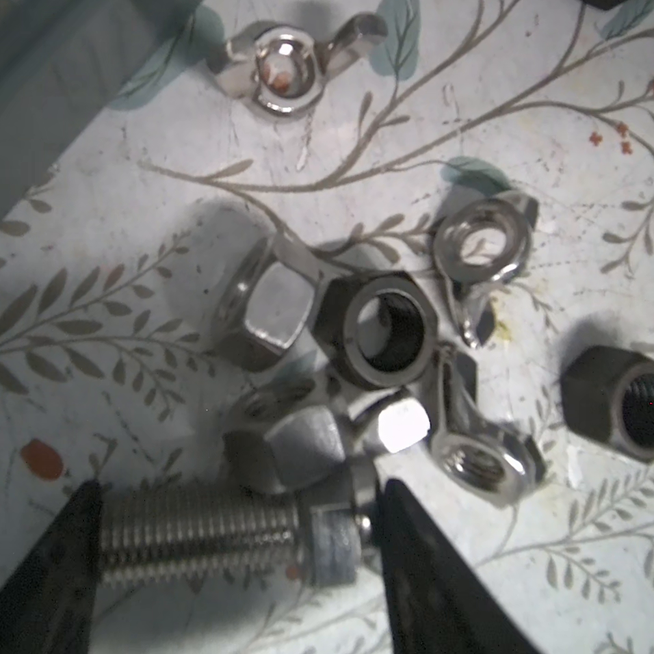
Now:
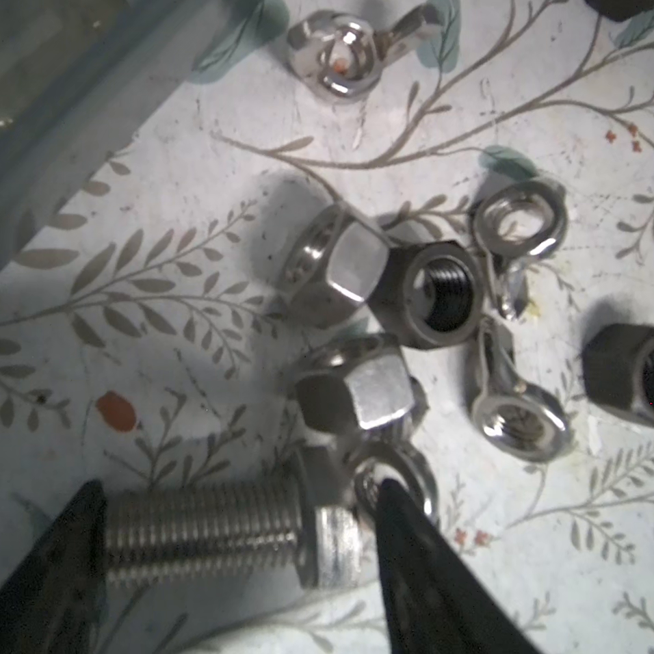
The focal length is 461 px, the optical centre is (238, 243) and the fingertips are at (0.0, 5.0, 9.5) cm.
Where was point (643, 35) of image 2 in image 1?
[635, 22]
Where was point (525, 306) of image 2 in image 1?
[491, 332]
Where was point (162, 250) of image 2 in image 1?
[88, 290]
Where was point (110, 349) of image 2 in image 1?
[33, 395]
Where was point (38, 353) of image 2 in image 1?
out of view
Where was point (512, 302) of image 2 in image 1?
[474, 330]
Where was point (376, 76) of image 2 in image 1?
[320, 90]
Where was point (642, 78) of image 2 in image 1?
[634, 71]
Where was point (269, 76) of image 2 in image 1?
[202, 97]
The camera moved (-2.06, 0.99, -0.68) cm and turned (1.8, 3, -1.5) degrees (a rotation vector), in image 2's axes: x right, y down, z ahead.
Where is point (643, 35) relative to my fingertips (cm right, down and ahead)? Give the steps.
Same point in image 1: (635, 22)
Lens distortion: small
Without the rotation = (635, 22) rotated by (-1.8, -3, 1.5) degrees = (595, 58)
Disparity in x = 595 - 643 = -48 px
Pixels from centre = 595 - 238 = 357 px
Depth = (focal length * move right - pixels from centre * move ahead) / disparity = (461 * (-2.06) - 357 * (-0.68)) / (-48) = (-949.66 - (-242.76)) / (-48) = -706.9 / (-48) = 14.7 cm
Right of the camera ≈ 12.9 cm
Down from the camera ≈ -6.2 cm
From the fingertips = (right, down, depth) - fingertips = (12.9, -6.2, 14.7) - (0.0, 5.0, 9.5) = (12.9, -11.2, 5.2) cm
Between the fingers? no
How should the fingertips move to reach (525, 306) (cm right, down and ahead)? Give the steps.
Same point in image 1: (491, 332)
Lens distortion: small
Without the rotation = (491, 332) rotated by (-1.8, -3, 1.5) degrees = (459, 351)
Disparity in x = 459 - 525 = -66 px
Pixels from centre = 459 - 238 = 221 px
Depth = (focal length * move right - pixels from centre * move ahead) / disparity = (461 * (-2.06) - 221 * (-0.68)) / (-66) = (-949.66 - (-150.28)) / (-66) = -799.38 / (-66) = 12.1 cm
Right of the camera = (x - centre x) * depth / focal length = (525 - 238) * 12.1 / 461 = 7.5 cm
Down from the camera = (y - centre y) * depth / focal length = (306 - 243) * 12.1 / 461 = 1.7 cm
From the fingertips = (right, down, depth) - fingertips = (7.5, 1.7, 12.1) - (0.0, 5.0, 9.5) = (7.5, -3.3, 2.6) cm
Between the fingers? no
